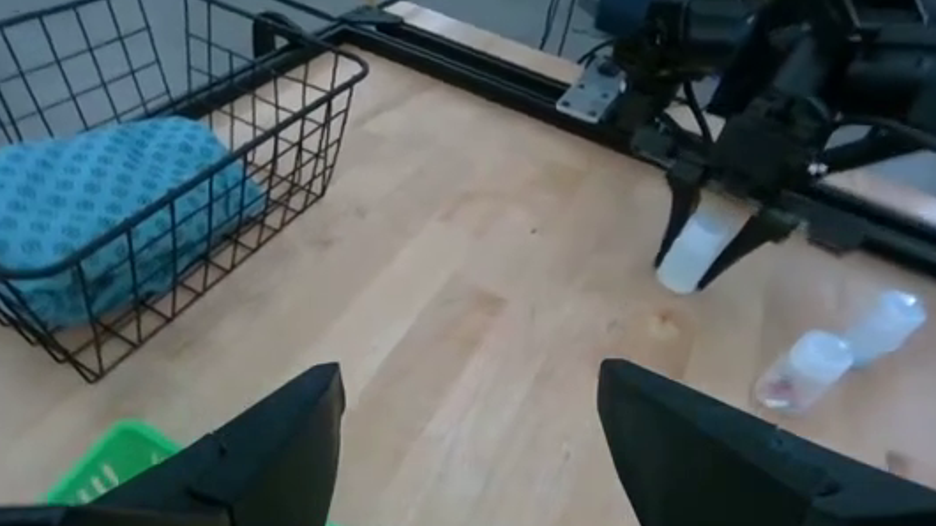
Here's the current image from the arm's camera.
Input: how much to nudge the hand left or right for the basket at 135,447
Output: left: 0.145 m
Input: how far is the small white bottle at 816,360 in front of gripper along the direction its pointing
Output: 0.237 m
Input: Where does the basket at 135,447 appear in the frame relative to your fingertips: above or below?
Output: below
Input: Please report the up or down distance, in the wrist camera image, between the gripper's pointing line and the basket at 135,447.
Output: down: 0.111 m
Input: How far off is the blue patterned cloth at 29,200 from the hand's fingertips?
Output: 0.329 m
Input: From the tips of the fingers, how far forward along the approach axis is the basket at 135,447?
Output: 0.129 m
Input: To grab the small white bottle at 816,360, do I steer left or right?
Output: right
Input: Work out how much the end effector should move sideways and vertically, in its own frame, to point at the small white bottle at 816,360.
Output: right: 0.251 m, then down: 0.123 m
